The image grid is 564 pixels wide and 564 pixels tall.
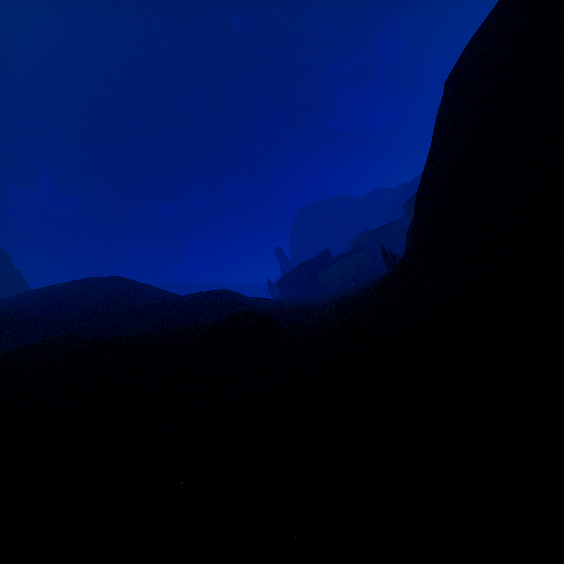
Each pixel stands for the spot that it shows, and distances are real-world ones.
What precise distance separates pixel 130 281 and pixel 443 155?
4977 centimetres

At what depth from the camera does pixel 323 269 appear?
72.6 metres

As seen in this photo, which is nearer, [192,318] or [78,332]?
[78,332]

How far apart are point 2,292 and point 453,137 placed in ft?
335

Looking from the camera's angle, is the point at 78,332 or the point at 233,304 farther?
the point at 233,304

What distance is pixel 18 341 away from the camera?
27.8m

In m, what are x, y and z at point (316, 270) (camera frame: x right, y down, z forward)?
(9.68, -3.06, 78.44)

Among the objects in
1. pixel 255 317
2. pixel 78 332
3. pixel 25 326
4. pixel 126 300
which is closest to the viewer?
pixel 255 317

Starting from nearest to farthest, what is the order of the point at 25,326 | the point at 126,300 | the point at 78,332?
1. the point at 78,332
2. the point at 25,326
3. the point at 126,300

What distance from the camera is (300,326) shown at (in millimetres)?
21938

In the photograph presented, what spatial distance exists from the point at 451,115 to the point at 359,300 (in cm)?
1223

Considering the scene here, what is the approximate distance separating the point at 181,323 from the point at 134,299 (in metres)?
14.0

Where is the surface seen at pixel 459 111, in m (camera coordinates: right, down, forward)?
(9.45, -9.07, 15.00)

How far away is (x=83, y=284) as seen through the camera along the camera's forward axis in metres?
49.1

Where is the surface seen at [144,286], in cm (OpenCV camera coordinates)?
(-2472, 87, 5088)

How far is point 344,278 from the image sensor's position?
68250mm

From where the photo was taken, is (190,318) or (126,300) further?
(126,300)

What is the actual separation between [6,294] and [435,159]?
10236 centimetres

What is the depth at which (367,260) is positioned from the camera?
2847 inches

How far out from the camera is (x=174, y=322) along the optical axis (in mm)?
33844

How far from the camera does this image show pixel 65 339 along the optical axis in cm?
2020

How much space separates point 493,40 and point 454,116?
3.42m

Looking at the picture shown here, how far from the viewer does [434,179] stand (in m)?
15.8
